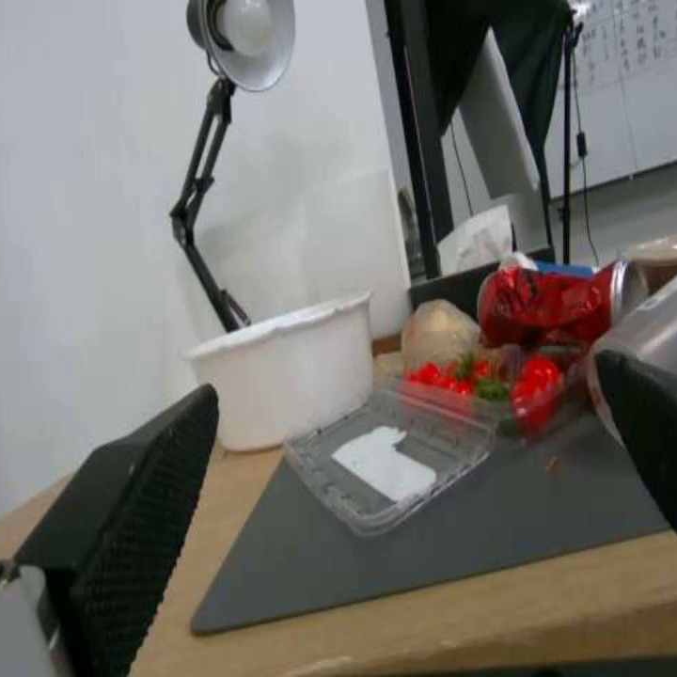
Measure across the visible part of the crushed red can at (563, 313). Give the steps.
True size ≈ 5.8 cm
Edges: (561, 274), (565, 344)
Size in pixels = √((565 - 561)² + (344 - 274)²) = 70 px
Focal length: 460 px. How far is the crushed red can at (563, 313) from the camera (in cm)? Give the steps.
Distance from the camera = focal length · true size / size in pixels = 460 · 5.8 / 70 = 38.1 cm
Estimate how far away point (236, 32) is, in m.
0.536
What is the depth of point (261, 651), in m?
0.213
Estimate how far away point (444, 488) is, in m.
0.285
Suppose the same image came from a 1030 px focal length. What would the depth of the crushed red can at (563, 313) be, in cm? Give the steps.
Distance from the camera = focal length · true size / size in pixels = 1030 · 5.8 / 70 = 85.3 cm
